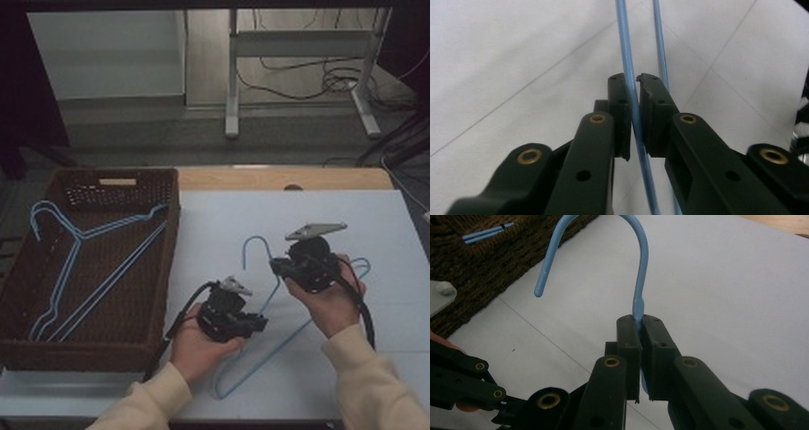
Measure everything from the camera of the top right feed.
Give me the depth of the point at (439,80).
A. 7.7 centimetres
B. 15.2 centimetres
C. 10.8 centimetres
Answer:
C.
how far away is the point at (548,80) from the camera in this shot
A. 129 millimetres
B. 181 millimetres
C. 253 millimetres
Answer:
A.
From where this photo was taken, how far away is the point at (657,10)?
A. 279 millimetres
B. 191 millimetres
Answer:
B.
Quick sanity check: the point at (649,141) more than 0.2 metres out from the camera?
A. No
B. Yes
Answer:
A.
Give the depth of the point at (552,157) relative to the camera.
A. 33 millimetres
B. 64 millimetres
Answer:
B.
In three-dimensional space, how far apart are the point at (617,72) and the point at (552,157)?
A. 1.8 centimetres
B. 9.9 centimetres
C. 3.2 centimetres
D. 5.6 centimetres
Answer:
B.
